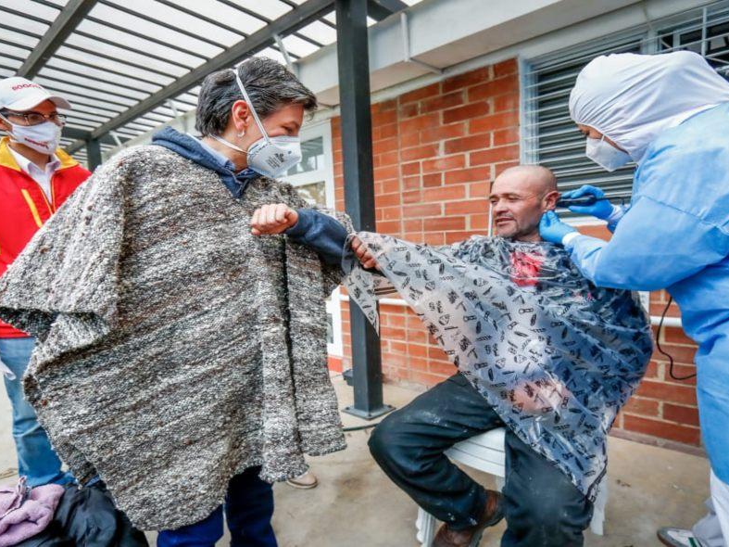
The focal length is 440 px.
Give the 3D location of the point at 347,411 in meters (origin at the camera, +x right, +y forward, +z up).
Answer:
(-0.11, 2.96, -0.93)

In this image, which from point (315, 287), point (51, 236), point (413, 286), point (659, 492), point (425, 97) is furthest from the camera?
point (425, 97)

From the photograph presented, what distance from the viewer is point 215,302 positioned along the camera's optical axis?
43.9 inches

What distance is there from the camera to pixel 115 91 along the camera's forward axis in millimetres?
3754

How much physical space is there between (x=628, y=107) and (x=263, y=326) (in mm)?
1163

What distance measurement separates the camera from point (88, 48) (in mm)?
3046

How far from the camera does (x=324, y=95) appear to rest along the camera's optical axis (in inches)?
127

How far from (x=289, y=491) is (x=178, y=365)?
1.38 meters

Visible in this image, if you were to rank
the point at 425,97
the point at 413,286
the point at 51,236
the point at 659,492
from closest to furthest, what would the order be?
the point at 51,236 < the point at 413,286 < the point at 659,492 < the point at 425,97

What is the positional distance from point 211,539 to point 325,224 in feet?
2.92

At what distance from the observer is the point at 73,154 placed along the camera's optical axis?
5795 mm

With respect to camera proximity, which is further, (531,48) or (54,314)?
(531,48)

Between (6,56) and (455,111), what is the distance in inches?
125

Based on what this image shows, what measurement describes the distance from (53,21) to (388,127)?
2.19 meters

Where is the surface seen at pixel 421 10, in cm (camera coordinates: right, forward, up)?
(33, 251, 151)

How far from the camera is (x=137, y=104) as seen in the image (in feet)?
13.3

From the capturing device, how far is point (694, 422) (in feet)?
7.28

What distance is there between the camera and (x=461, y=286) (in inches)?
60.1

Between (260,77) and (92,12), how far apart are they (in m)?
2.25

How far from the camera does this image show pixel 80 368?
98 centimetres

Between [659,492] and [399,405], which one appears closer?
[659,492]

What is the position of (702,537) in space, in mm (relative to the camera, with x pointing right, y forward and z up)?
(1225, 1551, -954)

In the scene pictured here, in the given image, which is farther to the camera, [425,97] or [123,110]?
[123,110]
